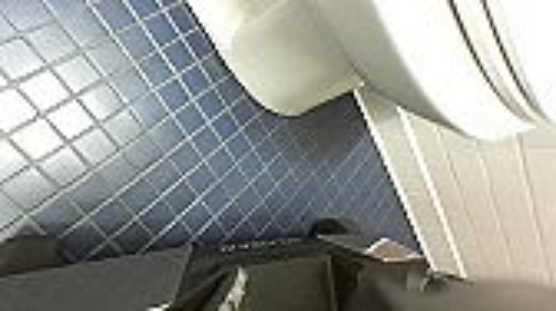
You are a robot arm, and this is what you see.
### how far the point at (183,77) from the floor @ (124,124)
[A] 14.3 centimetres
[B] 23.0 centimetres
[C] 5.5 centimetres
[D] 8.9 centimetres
[A] 14.3 centimetres

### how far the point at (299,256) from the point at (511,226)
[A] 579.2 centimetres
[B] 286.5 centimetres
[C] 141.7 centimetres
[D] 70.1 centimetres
[D] 70.1 centimetres

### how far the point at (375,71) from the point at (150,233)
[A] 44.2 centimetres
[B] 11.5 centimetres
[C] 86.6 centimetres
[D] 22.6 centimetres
[A] 44.2 centimetres

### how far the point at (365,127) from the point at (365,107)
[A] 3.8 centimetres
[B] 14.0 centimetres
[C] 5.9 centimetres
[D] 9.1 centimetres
[C] 5.9 centimetres

